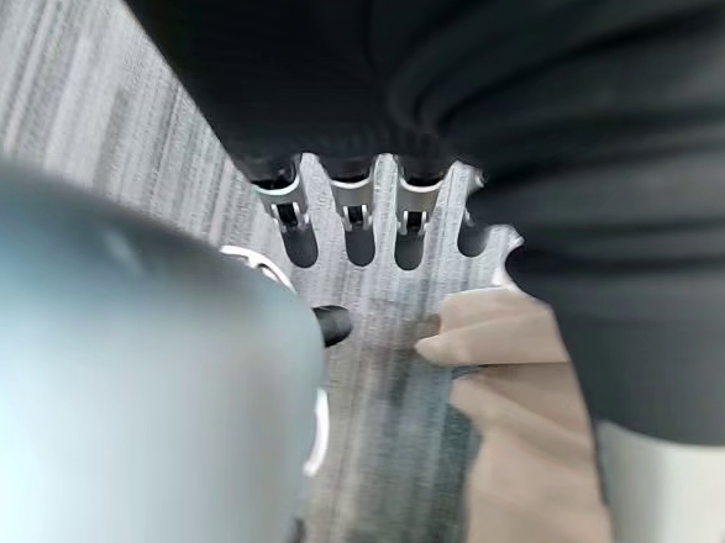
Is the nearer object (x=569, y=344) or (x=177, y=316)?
(x=569, y=344)

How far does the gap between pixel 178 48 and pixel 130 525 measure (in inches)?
4.10

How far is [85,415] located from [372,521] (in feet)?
2.059

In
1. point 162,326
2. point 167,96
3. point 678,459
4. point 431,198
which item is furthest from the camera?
point 167,96

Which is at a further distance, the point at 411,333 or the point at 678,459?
the point at 411,333

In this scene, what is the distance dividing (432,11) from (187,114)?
62.0cm

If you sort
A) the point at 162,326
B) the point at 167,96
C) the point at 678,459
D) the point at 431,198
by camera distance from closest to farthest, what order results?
the point at 678,459, the point at 162,326, the point at 431,198, the point at 167,96

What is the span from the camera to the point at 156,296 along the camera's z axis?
10.4 cm

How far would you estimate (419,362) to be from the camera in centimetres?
59.6

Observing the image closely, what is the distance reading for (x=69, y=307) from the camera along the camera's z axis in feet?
0.284

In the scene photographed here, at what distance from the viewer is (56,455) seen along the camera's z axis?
78 mm

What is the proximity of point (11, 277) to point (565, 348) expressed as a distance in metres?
0.113

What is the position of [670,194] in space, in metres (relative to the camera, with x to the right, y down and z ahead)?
(0.039, -0.010, 0.047)

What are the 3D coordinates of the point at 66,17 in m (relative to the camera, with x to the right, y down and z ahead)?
(-0.446, -0.382, 0.581)

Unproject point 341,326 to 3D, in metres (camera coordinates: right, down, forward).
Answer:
(-0.031, 0.084, 0.563)

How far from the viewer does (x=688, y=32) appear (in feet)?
0.134

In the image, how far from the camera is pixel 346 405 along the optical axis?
1.942 feet

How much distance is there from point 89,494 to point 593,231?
4.41 inches

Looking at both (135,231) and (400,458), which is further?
(400,458)

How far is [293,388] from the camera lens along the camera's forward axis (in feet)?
0.521

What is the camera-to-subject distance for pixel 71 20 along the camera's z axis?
0.581 m

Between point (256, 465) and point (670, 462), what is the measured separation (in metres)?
0.116

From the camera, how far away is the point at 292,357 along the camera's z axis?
0.161 metres
